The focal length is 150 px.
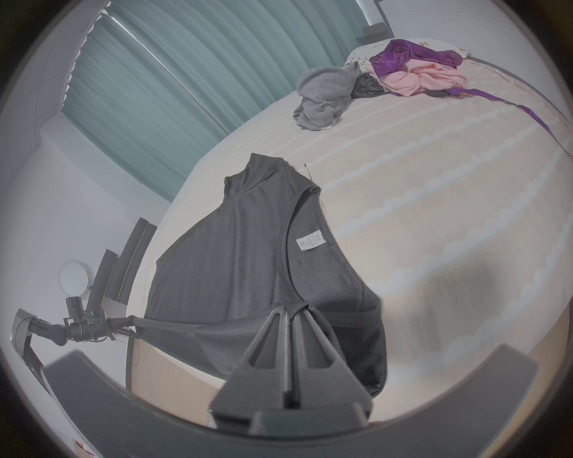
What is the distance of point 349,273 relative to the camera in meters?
0.144

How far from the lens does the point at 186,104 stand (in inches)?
43.67

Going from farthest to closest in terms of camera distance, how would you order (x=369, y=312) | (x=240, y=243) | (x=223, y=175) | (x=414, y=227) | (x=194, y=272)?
(x=223, y=175) → (x=194, y=272) → (x=240, y=243) → (x=414, y=227) → (x=369, y=312)

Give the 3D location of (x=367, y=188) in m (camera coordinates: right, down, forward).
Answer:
(0.106, -0.051, 0.183)

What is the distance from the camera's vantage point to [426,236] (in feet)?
0.388

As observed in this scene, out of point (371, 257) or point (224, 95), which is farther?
point (224, 95)

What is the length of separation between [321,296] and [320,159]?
231 mm

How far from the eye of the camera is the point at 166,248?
50.1cm

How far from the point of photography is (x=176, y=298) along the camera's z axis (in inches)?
10.60

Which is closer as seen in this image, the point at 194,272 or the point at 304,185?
the point at 304,185

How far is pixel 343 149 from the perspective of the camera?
0.248 meters

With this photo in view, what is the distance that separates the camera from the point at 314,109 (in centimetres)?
29.1

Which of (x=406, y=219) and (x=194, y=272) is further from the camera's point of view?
(x=194, y=272)

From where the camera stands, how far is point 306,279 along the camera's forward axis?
0.164 metres

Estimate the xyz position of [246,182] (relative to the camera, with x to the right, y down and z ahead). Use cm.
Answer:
(-9.6, -11.2, 36.3)

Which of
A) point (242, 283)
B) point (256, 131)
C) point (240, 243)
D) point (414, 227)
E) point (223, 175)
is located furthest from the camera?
point (256, 131)

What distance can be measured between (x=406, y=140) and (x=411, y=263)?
0.196 metres

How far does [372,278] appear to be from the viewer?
0.131 meters

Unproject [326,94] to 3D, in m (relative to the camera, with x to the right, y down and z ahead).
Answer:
(0.097, -0.321, 0.291)

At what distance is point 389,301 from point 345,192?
0.144 meters

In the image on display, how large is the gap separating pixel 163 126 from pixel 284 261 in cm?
209.2

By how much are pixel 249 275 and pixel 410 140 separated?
1.043 ft

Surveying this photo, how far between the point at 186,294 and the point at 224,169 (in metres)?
0.474
